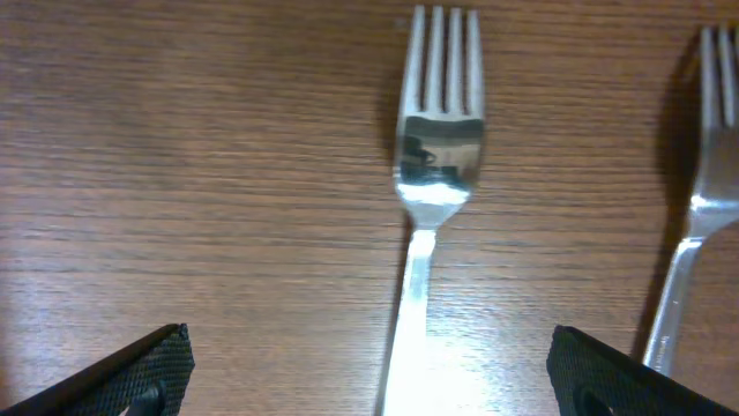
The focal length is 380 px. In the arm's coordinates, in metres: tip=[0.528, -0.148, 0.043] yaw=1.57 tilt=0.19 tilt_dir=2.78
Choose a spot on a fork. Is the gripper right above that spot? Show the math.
Fork: pixel (714, 197)
Spot straight below the gripper: (357, 267)
Gap right in the picture ≈ 0.119 m
Gap up in the picture ≈ 0.030 m
Picture right, in the arm's axes = (cos(yaw), sin(yaw)) = (cos(1.57), sin(1.57)) = (0.001, 1.000)
Picture up, in the arm's axes = (-sin(yaw), cos(yaw)) = (-1.000, 0.001)
Move = gap right × picture right + gap up × picture up = 0.119 × (0.001, 1.000) + 0.030 × (-1.000, 0.001) = (-0.030, 0.119) m
New position = tip + move = (0.528, -0.148) + (-0.030, 0.119) = (0.498, -0.029) m
Distance to move = √((-0.030)² + 0.119²) = 0.123 m
Lined up (within 0.02 m)? 0.123 ≥ 0.02, so no
